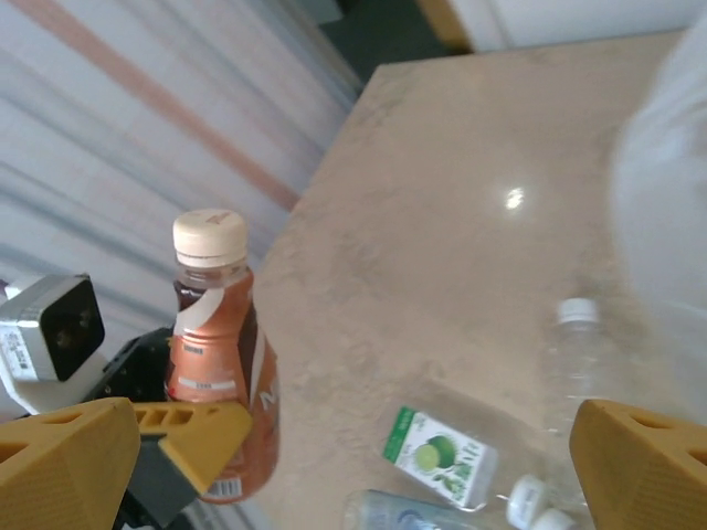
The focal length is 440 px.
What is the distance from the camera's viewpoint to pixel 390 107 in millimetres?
733

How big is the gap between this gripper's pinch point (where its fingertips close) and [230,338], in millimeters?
129

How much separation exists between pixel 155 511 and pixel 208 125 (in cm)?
62.3

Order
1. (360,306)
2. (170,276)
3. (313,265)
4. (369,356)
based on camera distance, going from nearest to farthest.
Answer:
1. (369,356)
2. (360,306)
3. (313,265)
4. (170,276)

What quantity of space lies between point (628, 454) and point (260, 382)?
0.602 feet

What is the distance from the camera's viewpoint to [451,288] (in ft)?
1.65

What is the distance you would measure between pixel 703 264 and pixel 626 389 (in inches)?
12.50

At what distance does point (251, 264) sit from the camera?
0.83 m

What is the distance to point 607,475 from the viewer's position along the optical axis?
8.1cm

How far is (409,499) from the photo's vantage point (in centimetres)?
37.8

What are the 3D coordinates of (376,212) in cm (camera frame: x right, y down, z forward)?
(3.7, -7.3, 63.8)

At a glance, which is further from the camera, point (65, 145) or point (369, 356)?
point (65, 145)

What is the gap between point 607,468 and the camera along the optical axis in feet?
0.27

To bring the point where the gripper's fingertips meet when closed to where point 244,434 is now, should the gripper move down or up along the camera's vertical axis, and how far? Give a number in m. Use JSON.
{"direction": "down", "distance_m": 0.051}

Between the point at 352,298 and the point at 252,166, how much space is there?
341 millimetres

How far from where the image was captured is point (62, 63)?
1.860 ft

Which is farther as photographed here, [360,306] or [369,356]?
[360,306]

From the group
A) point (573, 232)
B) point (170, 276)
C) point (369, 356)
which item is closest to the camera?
point (573, 232)

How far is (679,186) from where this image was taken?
10.5 cm

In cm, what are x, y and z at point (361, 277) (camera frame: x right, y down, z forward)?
(1.5, 2.1, 59.7)

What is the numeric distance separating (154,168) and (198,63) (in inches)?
6.98

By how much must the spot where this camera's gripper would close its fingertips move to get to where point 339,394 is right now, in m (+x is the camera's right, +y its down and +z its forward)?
(-0.014, 0.128, 0.437)

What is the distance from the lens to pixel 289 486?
0.52m

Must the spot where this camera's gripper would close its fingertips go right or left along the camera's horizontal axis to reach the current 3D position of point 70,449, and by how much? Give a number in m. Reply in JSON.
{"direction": "left", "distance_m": 0.049}

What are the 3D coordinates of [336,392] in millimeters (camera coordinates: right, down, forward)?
(-18, 161, 536)

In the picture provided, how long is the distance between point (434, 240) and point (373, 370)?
6.99 inches

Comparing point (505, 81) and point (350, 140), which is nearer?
point (505, 81)
